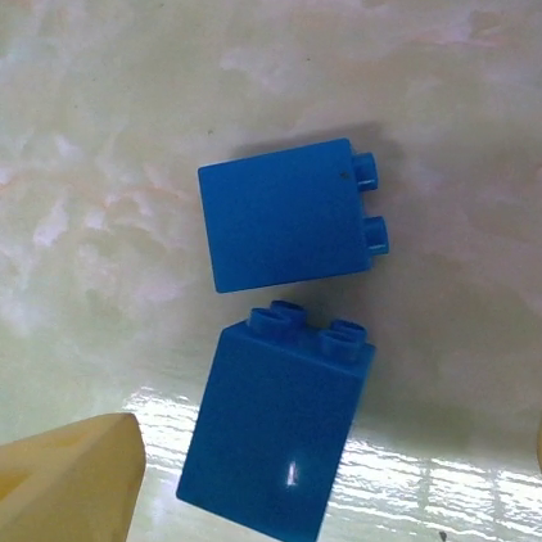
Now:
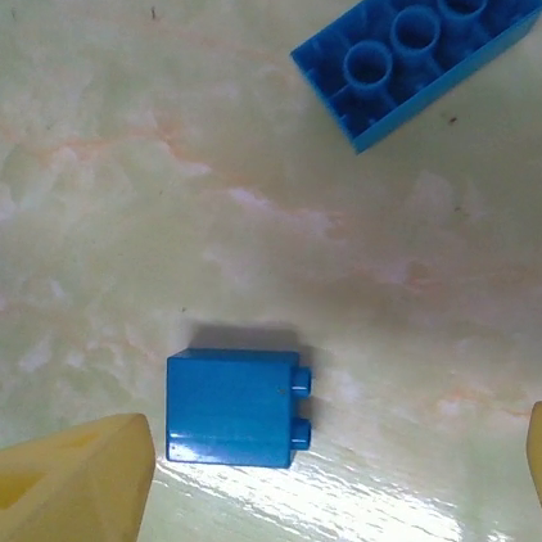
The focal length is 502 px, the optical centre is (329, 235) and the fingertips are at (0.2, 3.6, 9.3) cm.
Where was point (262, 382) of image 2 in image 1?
[318, 169]
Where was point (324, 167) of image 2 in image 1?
out of view
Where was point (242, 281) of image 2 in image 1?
[272, 83]
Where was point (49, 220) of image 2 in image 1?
[41, 68]
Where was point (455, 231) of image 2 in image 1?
out of view
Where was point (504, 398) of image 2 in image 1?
out of view
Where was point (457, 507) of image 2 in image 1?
out of view
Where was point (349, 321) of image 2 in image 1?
[410, 100]
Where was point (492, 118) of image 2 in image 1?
out of view
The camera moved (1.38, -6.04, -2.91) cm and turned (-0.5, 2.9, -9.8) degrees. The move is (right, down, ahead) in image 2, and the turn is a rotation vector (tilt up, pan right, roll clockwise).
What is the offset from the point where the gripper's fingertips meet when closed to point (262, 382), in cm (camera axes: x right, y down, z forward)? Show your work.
In image 1: (318, 169)
Lens distortion: small
Corrected for the turn = (318, 169) rotated by (0.5, -2.9, 9.8) degrees = (304, 161)
Disparity in y = 161 - 382 = -221 px
Pixels from centre = 161 - 235 = -74 px
Depth = (focal length * move down - pixels from centre * move ahead) / disparity = (502 * (-6.04) - (-74) * (-2.91)) / (-221) = (-3032.08 - 215.34) / (-221) = -3247.42 / (-221) = 14.7 cm
Right of the camera = (x - centre x) * depth / focal length = (262 - 329) * 14.7 / 502 = -2.0 cm
Down from the camera = (y - centre y) * depth / focal length = (382 - 235) * 14.7 / 502 = 4.3 cm
Offset = (right, down, depth) - fingertips = (-2.0, 4.3, 14.7) - (0.2, 3.6, 9.3) = (-2.2, 0.7, 5.4) cm
If I closed now, would that point be between the fingertips? no
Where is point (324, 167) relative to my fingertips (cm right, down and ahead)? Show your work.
In image 1: out of view, so can't triangulate
Depth ≈ 16.2 cm
Right of the camera = (x - centre x) * depth / focal length = (324 - 329) * 16.2 / 502 = -0.2 cm
Down from the camera = (y - centre y) * depth / focal length = (167 - 235) * 16.2 / 502 = -2.2 cm
Offset = (right, down, depth) - fingertips = (-0.2, -2.2, 16.2) - (0.2, 3.6, 9.3) = (-0.4, -5.8, 6.9) cm
If I closed now, would that point be between the fingertips? no
